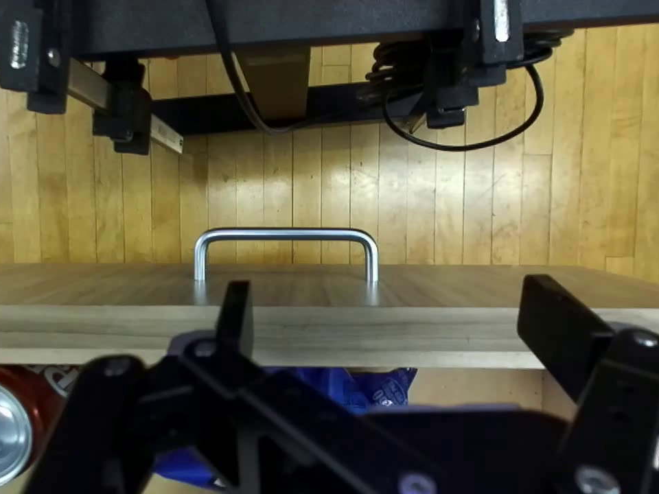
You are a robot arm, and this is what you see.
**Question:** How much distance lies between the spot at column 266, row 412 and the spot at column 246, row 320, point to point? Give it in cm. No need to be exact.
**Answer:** 5 cm

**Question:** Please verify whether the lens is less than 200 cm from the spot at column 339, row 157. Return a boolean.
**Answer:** true

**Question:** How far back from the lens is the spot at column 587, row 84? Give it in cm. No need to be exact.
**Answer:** 100 cm

